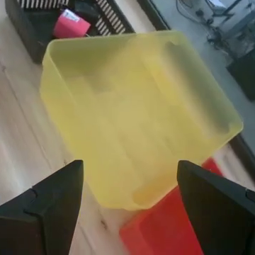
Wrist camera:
Query: What is the remaining forward travel for the fingers to reach the yellow bin @ x=137, y=114?
Result: ~0.231 m
Query: Relative to the gripper, how far over to the left or right is the yellow bin @ x=137, y=114?
Result: 0.030 m to the right
